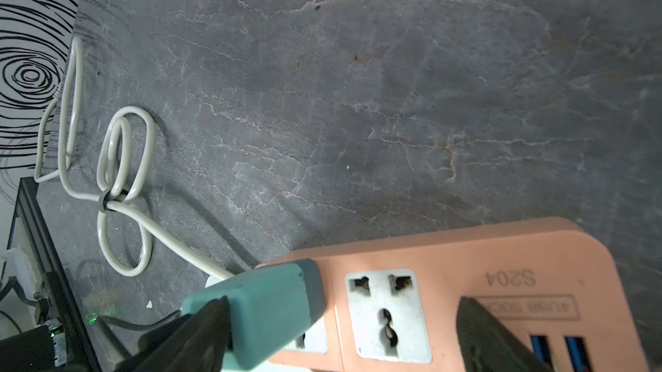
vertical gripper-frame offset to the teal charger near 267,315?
0.7 cm down
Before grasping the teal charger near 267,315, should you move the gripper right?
no
